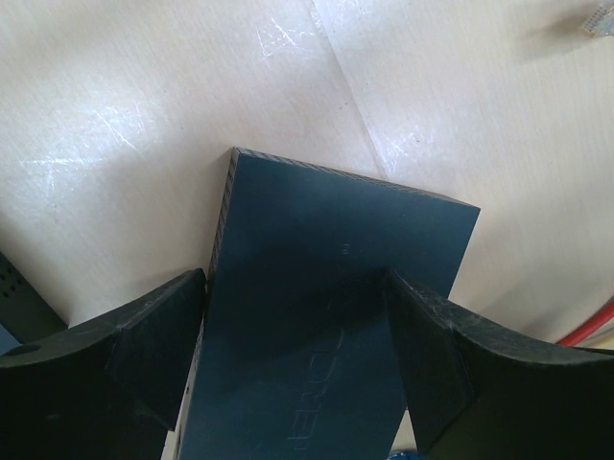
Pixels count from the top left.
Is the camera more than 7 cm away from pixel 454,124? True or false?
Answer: True.
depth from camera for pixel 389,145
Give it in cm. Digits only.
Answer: 15.8
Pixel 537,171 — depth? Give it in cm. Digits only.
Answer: 18.3
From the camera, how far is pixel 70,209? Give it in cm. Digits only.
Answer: 13.3
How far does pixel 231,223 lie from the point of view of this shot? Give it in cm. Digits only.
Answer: 12.8
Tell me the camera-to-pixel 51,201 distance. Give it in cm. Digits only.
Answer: 13.1
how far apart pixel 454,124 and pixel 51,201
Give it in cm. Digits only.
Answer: 16.2
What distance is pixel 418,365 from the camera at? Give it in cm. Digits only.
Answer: 10.7
